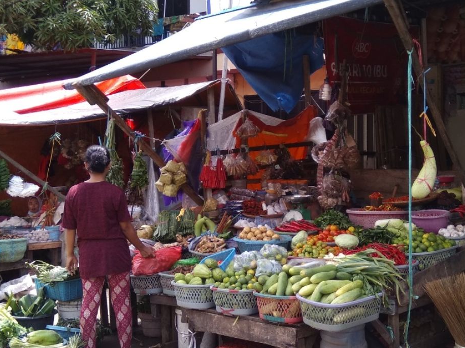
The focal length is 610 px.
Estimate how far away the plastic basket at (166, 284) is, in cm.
604.7
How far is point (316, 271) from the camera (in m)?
4.863
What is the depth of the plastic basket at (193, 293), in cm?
537.5
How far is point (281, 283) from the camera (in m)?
4.912
